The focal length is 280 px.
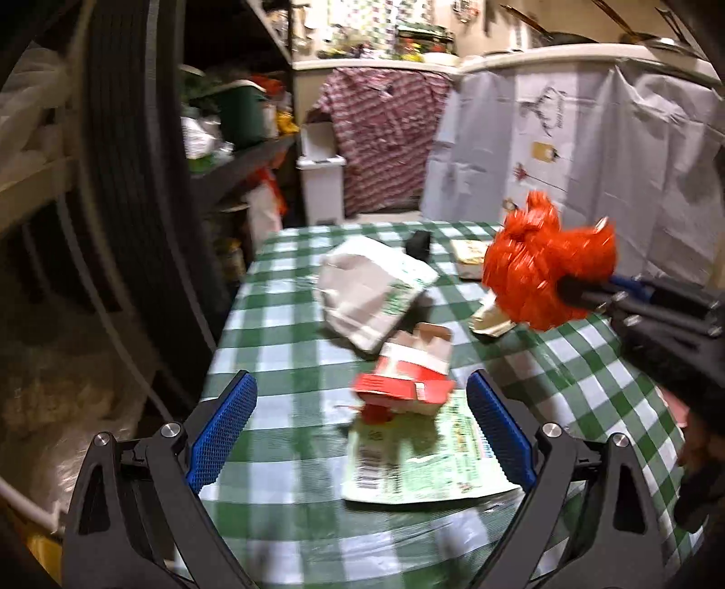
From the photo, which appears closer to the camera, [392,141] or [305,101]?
[305,101]

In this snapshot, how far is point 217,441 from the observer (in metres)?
0.071

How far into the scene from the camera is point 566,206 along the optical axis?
1.985 feet

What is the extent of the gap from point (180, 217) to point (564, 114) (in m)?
0.912

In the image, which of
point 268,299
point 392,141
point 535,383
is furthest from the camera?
point 392,141

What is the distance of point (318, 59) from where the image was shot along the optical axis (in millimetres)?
1215

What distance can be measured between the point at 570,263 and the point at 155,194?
298 millimetres

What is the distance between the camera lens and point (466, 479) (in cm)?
14.7

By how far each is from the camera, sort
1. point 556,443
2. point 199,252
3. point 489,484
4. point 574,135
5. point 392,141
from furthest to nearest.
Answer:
point 392,141
point 574,135
point 199,252
point 489,484
point 556,443

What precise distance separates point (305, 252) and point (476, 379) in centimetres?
35.4

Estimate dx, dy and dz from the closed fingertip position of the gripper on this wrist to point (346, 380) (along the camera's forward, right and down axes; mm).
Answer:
(94, -13, 37)

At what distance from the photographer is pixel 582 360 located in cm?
21.8

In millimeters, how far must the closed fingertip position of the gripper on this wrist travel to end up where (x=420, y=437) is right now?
86

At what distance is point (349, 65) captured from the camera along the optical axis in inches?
38.22

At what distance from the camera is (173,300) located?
0.232 metres

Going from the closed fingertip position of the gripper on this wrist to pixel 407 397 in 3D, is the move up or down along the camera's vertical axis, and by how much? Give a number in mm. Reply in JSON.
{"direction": "down", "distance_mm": 22}

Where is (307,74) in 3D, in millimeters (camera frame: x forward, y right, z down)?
(973, -257, -1021)

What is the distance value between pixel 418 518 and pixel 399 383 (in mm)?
92

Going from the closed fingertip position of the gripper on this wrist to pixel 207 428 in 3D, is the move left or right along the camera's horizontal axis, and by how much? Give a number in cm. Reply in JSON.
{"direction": "left", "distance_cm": 4.8}

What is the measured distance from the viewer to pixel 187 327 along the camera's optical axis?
24.9cm

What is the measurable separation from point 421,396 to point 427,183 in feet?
4.181

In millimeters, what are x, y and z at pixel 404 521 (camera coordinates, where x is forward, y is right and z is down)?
(128, 26, 139)

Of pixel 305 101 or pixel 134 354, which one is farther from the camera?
pixel 305 101

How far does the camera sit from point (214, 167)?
29.4 cm

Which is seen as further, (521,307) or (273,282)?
(273,282)

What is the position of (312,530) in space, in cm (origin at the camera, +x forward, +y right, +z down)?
(12.3, -3.1, 14.4)

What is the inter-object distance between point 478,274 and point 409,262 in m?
0.120
